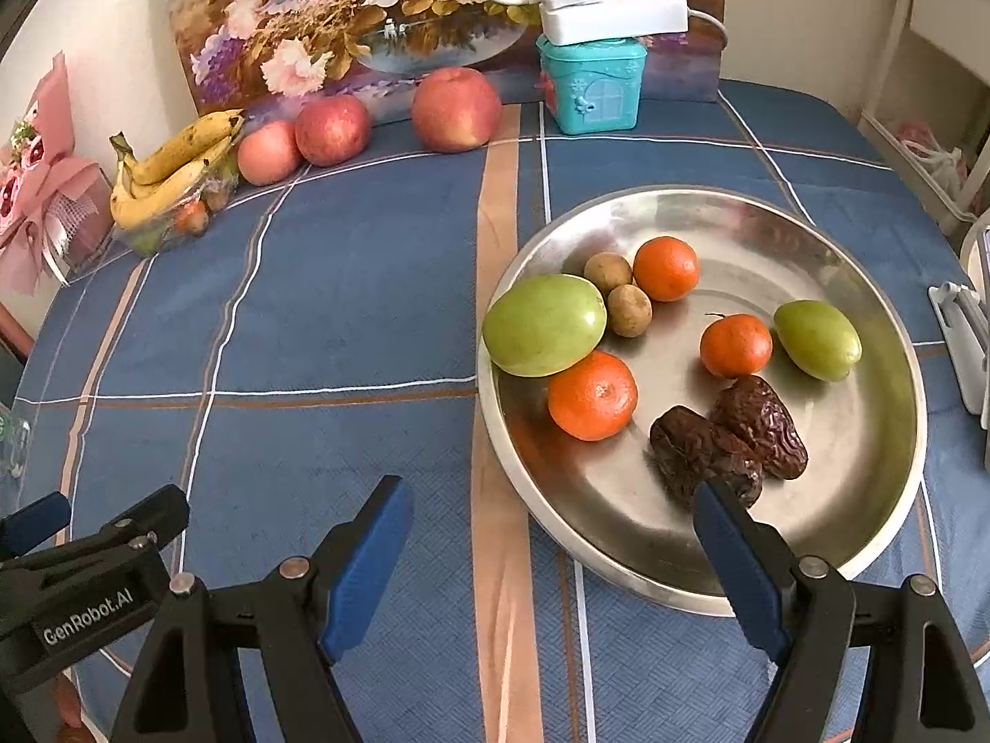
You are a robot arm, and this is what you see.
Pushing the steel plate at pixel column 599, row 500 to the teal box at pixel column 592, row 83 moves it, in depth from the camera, farther
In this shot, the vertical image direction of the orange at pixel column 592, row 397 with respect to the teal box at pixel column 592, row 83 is down.
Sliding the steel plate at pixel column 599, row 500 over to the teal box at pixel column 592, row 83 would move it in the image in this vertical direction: up.
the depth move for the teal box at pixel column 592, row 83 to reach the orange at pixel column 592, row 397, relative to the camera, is closer
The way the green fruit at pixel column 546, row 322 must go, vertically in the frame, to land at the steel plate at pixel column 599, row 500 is down.
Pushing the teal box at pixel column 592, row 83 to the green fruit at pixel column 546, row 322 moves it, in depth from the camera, closer
